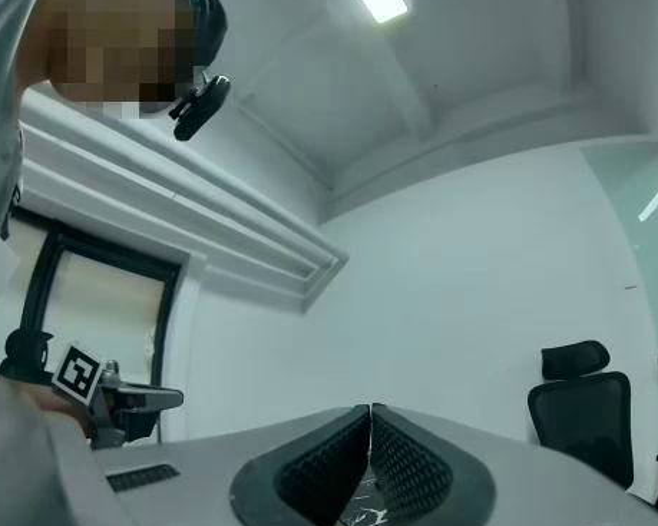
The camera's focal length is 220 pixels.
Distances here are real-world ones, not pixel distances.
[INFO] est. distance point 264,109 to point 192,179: 119.8 centimetres
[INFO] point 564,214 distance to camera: 80.9 centimetres
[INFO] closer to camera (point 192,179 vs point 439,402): point 439,402
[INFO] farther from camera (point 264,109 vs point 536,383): point 264,109
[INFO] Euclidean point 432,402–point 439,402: 4.3 centimetres
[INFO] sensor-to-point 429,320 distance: 116.3 centimetres
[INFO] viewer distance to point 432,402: 96.3 centimetres
